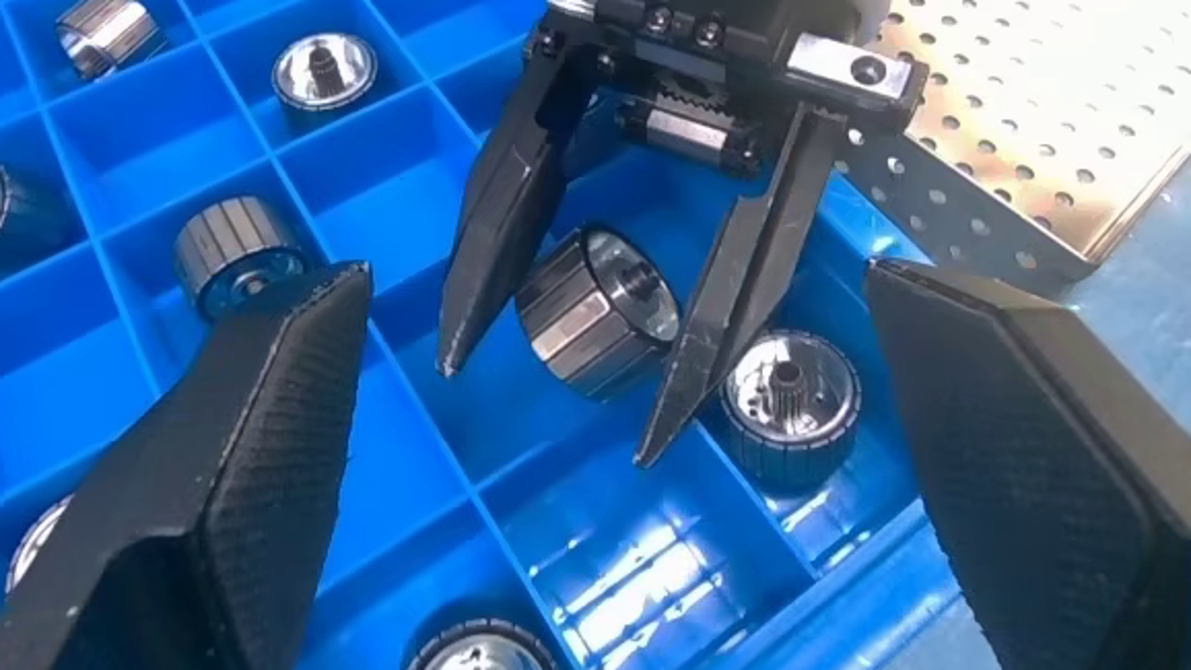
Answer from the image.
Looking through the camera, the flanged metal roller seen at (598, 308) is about 179 mm away.
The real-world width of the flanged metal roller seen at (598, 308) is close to 35 mm.
